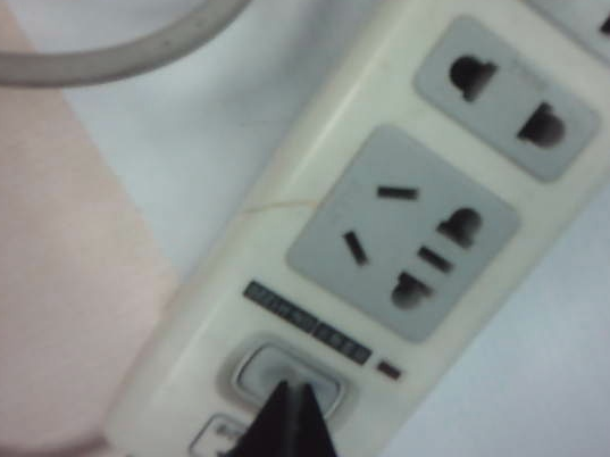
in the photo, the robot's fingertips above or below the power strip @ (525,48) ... below
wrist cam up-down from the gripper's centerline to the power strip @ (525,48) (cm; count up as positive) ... 6
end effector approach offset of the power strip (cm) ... 3
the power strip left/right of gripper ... right
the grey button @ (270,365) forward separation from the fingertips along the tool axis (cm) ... 1
